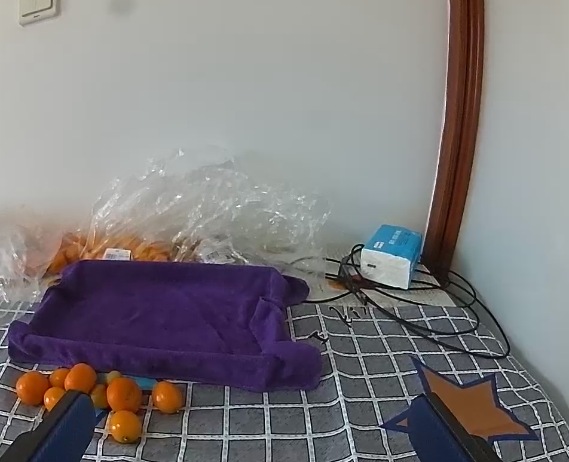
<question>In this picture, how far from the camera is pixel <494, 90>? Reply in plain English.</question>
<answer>Maybe 572 millimeters.</answer>
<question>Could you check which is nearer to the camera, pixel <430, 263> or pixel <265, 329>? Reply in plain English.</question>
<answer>Going with pixel <265, 329>.</answer>
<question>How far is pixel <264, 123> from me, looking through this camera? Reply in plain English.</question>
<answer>Depth: 651 millimeters.</answer>
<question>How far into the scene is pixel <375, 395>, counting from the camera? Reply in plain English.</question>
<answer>Close to 378 millimeters.</answer>
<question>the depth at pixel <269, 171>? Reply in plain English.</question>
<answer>684 millimeters or so.</answer>
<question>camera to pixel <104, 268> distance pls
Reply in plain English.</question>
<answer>Close to 544 millimeters.</answer>
